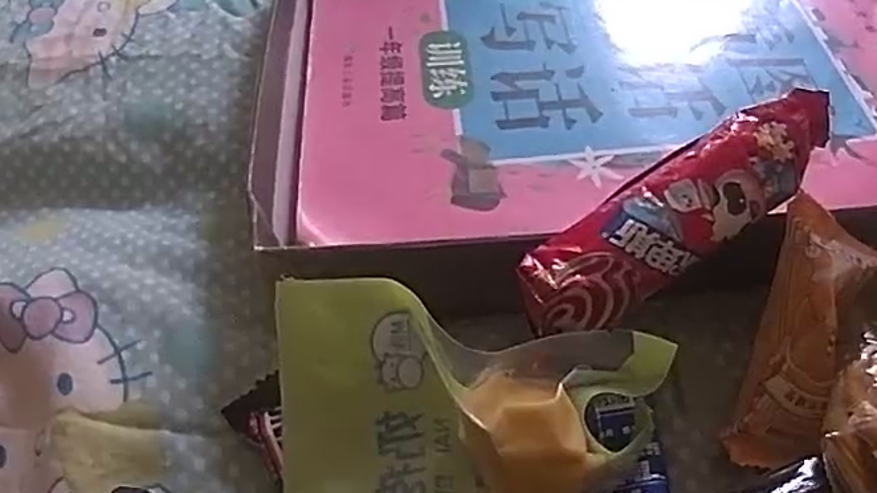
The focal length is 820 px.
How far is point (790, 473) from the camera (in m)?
0.200
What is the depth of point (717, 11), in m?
0.351
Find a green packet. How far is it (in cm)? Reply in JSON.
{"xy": [384, 492], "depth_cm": 17.8}
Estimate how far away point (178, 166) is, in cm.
28.6
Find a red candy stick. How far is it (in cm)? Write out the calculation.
Position in the image: (723, 182)
Edges: (650, 169), (709, 253)
Size in the image = √((709 - 650)² + (253 - 169)²) = 103 px
Real size ≈ 2.7 cm
Depth = focal length · real size / size in the image = 820 · 2.7 / 103 = 21.5 cm
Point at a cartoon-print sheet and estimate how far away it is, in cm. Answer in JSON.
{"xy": [488, 85], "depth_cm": 31.1}
